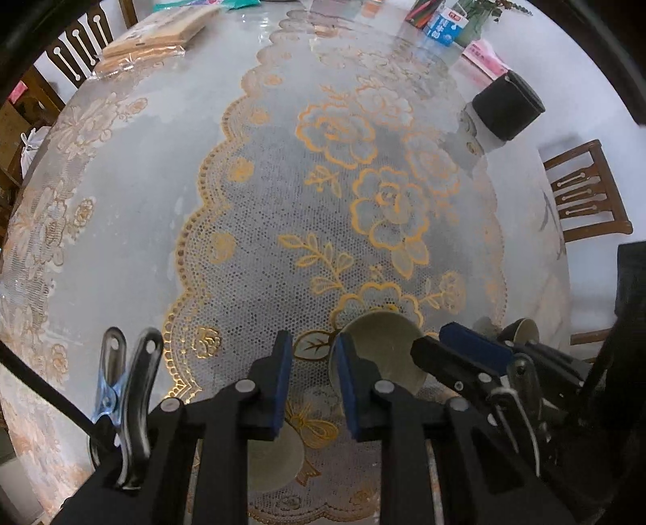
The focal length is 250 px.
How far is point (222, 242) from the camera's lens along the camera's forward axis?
15.3 centimetres

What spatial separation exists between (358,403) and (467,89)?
1.632ft

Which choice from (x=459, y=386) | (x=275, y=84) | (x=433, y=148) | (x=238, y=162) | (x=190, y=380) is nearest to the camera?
(x=459, y=386)

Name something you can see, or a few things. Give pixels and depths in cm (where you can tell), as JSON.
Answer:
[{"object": "black container", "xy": [506, 107]}, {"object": "green plate", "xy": [384, 347], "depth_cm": 13.8}, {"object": "blue carton", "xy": [446, 26]}, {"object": "small dish", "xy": [274, 460]}, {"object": "bowl", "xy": [523, 329]}]

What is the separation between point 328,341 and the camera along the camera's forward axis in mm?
157

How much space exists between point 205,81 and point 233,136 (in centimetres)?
9.3

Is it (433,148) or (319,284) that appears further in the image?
(433,148)

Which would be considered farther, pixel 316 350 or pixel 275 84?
pixel 275 84

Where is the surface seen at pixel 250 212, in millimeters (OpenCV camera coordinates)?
(-42, -43, 160)

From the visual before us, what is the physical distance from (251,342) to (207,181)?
0.115 meters

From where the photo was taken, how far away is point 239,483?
4.1 centimetres

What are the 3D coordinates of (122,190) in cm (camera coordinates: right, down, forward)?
(-14.7, -6.6, 14.1)

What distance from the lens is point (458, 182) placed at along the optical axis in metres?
0.211

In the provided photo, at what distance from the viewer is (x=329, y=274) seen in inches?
6.47

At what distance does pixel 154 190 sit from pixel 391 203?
0.183 metres

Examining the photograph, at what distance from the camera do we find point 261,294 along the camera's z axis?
0.153m

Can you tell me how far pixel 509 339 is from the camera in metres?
0.161

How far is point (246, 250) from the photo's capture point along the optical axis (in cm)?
15.5
